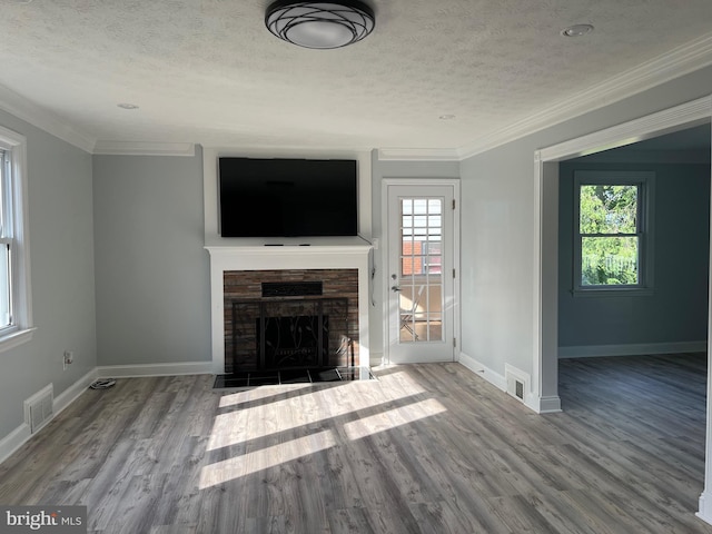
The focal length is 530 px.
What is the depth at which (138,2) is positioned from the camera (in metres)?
2.27

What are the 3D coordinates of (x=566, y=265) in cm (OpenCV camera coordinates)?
(256, -2, 645)

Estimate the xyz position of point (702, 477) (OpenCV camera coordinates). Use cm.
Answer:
(208, 127, 319)

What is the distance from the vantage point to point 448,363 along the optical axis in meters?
6.17

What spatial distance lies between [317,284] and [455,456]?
8.89 feet

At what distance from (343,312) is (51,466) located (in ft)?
10.4

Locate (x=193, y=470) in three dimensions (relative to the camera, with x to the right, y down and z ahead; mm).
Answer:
(-1029, 1282, 3352)

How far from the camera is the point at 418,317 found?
6.15 m

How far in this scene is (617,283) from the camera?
6590 mm

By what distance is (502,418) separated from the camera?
4289 mm

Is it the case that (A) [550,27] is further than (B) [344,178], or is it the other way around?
(B) [344,178]

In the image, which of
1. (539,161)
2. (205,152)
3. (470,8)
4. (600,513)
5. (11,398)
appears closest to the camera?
(470,8)

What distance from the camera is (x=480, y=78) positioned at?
3387mm

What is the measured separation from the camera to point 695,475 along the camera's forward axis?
3.24 meters

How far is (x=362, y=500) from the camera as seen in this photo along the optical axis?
2.97m

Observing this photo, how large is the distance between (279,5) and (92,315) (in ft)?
14.0

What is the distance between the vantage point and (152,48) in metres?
2.80

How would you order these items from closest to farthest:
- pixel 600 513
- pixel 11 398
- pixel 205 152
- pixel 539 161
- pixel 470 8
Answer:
pixel 470 8 → pixel 600 513 → pixel 11 398 → pixel 539 161 → pixel 205 152

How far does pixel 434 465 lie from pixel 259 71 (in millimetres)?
2691

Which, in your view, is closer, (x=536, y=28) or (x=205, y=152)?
(x=536, y=28)

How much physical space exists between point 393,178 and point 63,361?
12.3 feet

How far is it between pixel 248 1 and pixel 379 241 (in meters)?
3.93
